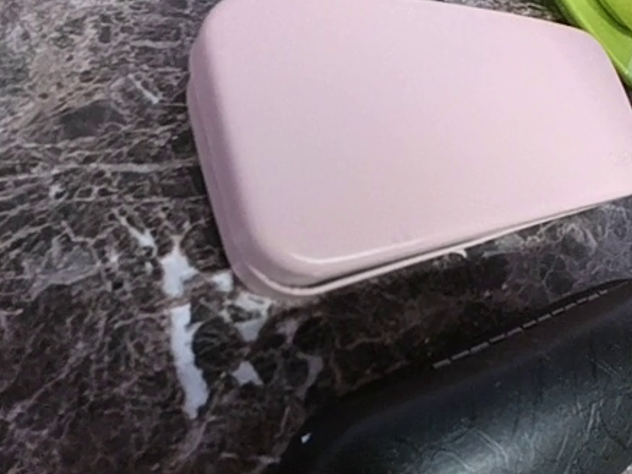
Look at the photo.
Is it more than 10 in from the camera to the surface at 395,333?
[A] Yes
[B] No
[B] No
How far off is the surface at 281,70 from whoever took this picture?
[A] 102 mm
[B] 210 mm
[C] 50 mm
[A] 102 mm
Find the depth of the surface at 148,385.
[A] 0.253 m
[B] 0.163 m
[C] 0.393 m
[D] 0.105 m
[D] 0.105 m
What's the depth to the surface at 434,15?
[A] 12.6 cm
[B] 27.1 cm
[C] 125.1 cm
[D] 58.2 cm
[A] 12.6 cm
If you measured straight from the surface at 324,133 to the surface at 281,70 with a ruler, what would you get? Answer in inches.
0.7 in
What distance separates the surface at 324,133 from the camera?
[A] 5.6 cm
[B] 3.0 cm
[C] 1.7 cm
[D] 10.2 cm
[D] 10.2 cm
